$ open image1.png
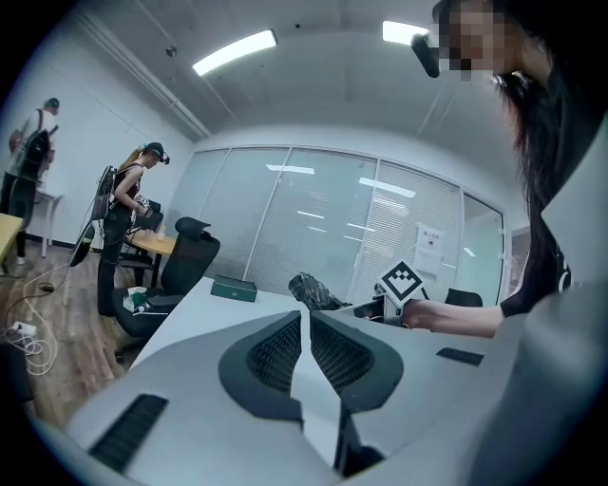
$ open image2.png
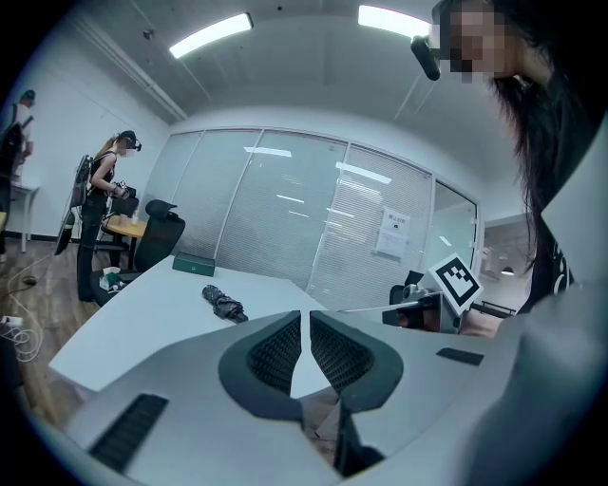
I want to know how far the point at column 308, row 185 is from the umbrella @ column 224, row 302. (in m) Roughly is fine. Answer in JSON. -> {"result_m": 1.3}
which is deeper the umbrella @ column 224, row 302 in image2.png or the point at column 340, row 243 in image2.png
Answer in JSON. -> {"result": "point at column 340, row 243 in image2.png"}
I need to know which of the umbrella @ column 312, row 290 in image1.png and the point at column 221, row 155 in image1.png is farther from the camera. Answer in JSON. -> {"result": "point at column 221, row 155 in image1.png"}
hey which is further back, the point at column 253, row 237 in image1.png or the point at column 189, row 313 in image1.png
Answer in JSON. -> {"result": "point at column 253, row 237 in image1.png"}
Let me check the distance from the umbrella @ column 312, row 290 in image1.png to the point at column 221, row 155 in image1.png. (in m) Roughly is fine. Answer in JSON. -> {"result_m": 2.6}
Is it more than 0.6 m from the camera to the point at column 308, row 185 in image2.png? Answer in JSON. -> {"result": true}
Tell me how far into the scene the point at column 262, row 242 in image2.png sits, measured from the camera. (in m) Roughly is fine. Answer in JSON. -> {"result_m": 1.4}
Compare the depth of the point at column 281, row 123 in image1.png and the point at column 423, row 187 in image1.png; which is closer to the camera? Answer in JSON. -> {"result": "point at column 423, row 187 in image1.png"}
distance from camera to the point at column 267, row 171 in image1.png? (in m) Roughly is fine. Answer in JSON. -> {"result_m": 1.6}
